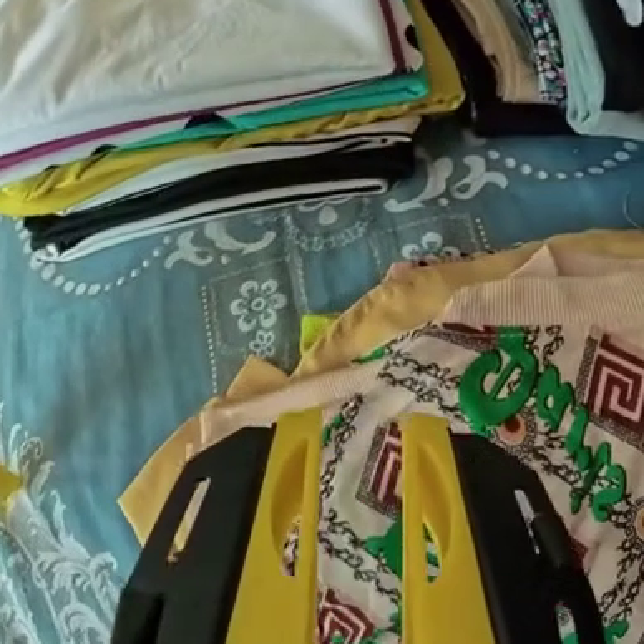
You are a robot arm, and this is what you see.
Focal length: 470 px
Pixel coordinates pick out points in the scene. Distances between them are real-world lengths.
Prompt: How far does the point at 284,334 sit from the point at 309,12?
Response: Roughly 18.3 cm.

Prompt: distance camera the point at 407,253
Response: Roughly 28.5 cm.

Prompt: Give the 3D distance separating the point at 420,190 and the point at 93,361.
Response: Roughly 25.8 cm.

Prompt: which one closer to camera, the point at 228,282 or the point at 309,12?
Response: The point at 309,12.

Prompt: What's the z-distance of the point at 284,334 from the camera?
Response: Roughly 29.3 cm.

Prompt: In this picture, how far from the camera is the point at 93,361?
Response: Roughly 32.9 cm.

